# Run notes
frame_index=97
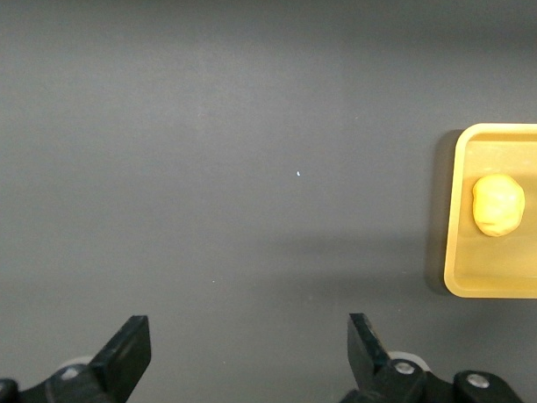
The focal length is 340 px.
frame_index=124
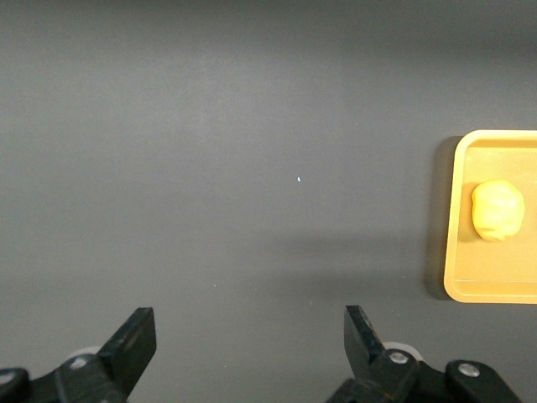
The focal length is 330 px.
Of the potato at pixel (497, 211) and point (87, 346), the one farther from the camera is point (87, 346).
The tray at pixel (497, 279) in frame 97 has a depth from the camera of 54 centimetres.
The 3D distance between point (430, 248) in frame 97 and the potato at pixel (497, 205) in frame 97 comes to 11 centimetres.
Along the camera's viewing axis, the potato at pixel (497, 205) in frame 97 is 48 centimetres out.
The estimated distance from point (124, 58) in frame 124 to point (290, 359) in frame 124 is 55 centimetres.
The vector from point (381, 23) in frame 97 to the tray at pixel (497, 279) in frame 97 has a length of 44 centimetres.
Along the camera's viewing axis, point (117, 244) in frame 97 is 55 centimetres out.
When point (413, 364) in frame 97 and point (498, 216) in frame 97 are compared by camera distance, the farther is point (498, 216) in frame 97.
